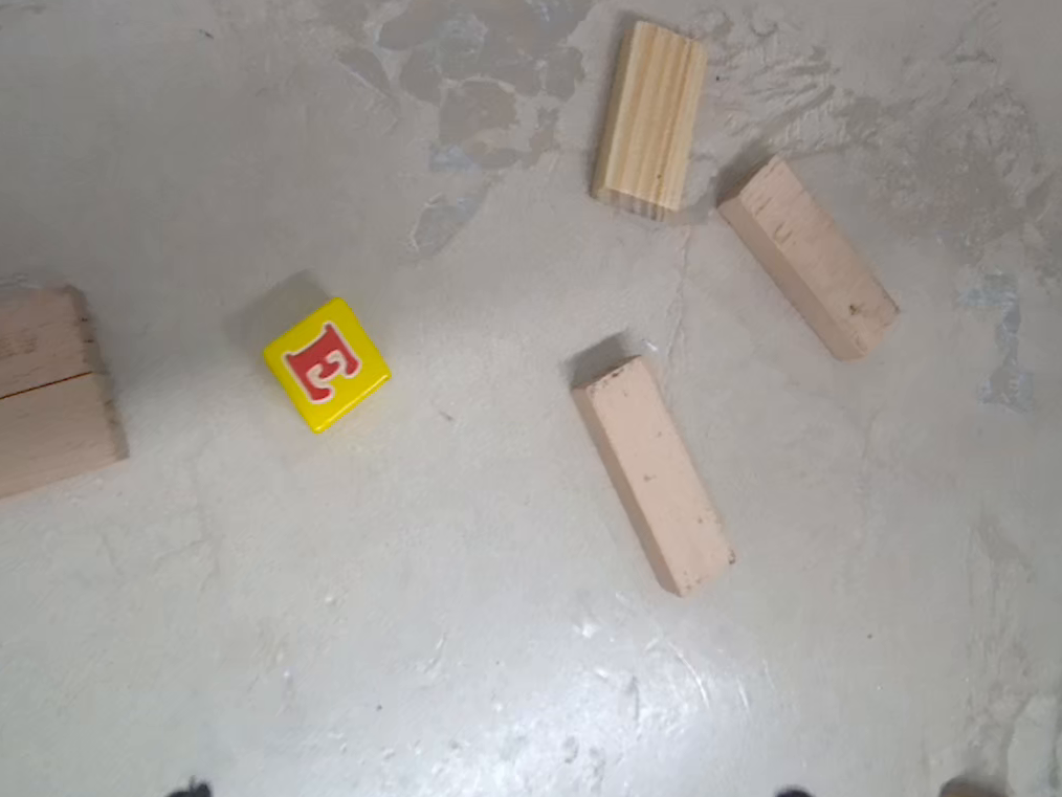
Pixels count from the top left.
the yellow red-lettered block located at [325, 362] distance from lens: 21.2 cm
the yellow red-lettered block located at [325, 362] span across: 3.0 cm
